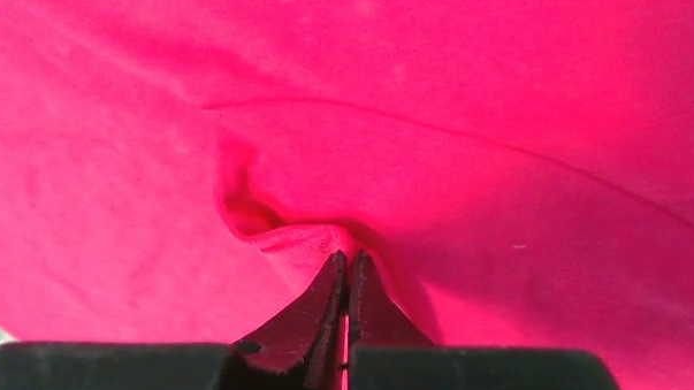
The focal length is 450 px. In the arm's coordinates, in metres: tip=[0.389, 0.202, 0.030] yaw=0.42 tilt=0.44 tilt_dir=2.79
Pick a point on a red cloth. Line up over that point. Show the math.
Red cloth: pixel (485, 109)
Where the gripper would land: (362, 244)
Error right in the picture ≈ 0.035 m
Error up in the picture ≈ 0.053 m
Picture right, in the arm's axes = (cos(yaw), sin(yaw)) = (cos(0.42), sin(0.42)) = (0.913, 0.408)
Picture up, in the arm's axes = (-sin(yaw), cos(yaw)) = (-0.408, 0.913)
Move = error right × picture right + error up × picture up = 0.035 × (0.913, 0.408) + 0.053 × (-0.408, 0.913) = (0.010, 0.063) m
Target = tip + move = (0.389, 0.202) + (0.010, 0.063) = (0.399, 0.265) m
Length of the move = √(0.010² + 0.063²) = 0.064 m
Lined up before moving (within 0.02 m)? 0.064 ≥ 0.02, so no
